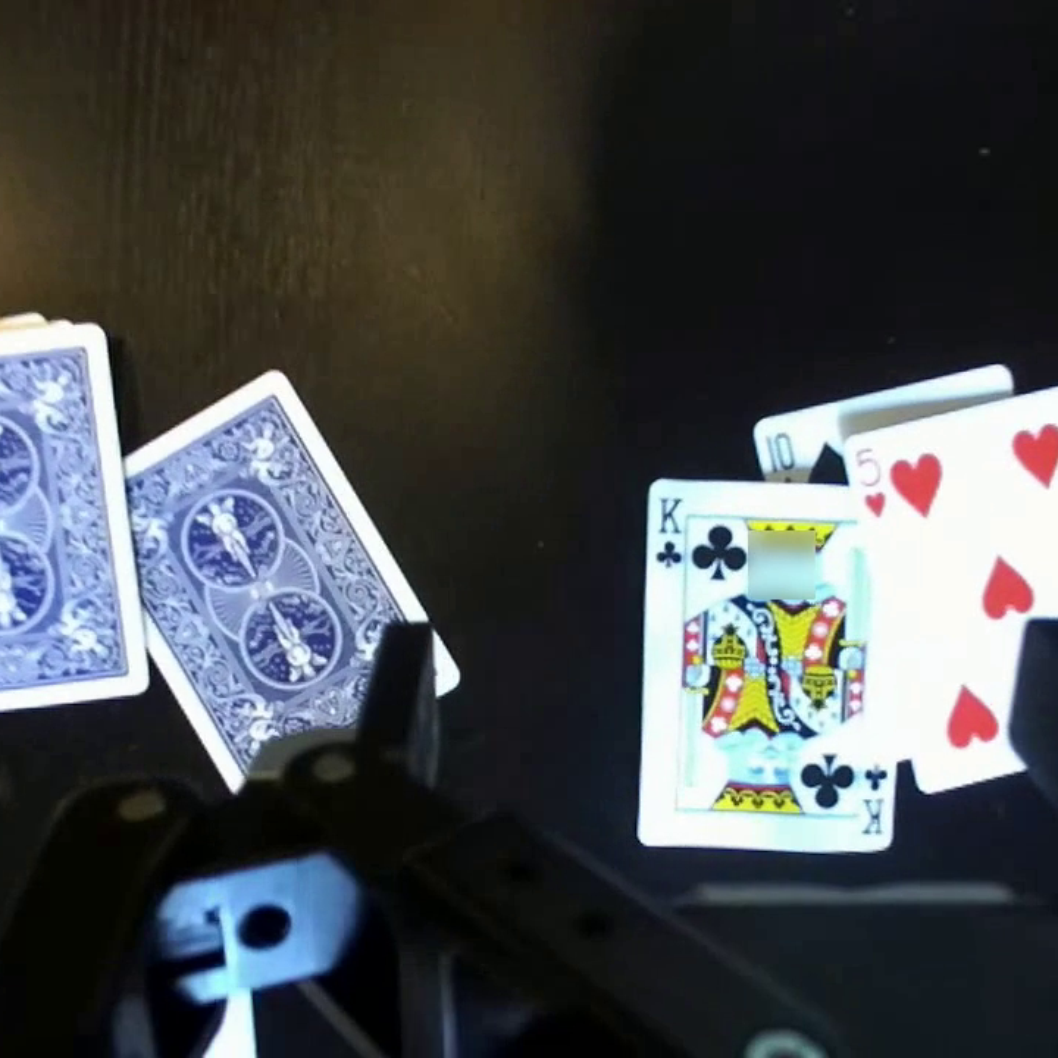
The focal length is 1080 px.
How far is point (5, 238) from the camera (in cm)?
26.9
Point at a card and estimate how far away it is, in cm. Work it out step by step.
Pixel: (275, 589)
Endpoints: (149, 642), (367, 514)
Size in pixels = √((367 − 149)² + (642 − 514)²) = 253 px
Actual size ≈ 6.3 cm
Depth = focal length × actual size / size in pixels = 1080 × 6.3 / 253 = 26.9 cm
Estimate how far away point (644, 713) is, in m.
0.265
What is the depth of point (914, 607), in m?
0.262
